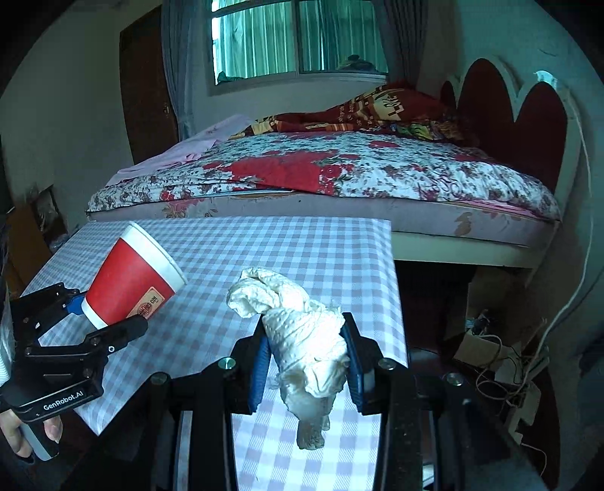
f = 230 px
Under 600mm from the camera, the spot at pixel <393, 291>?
yes
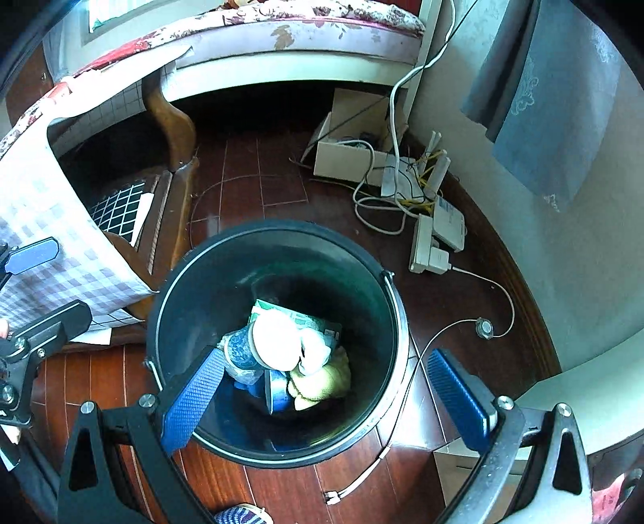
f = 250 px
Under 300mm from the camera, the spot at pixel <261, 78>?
no
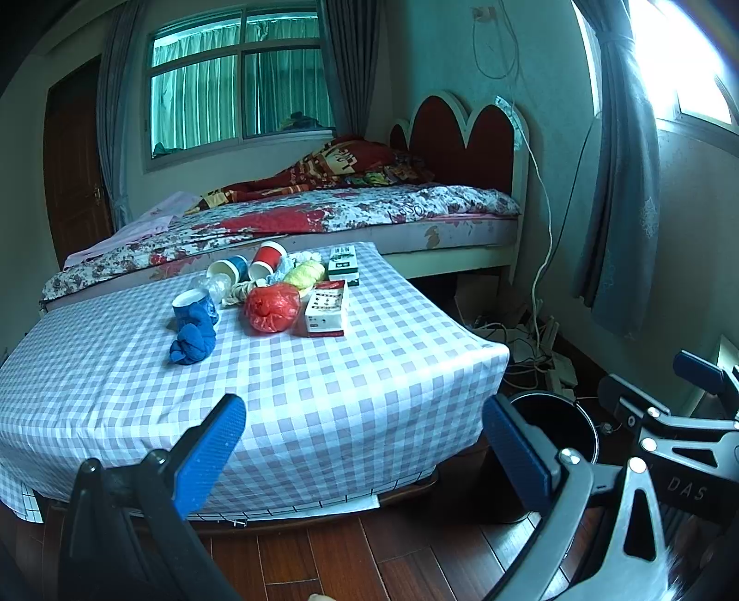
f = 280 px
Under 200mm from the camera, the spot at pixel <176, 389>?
no
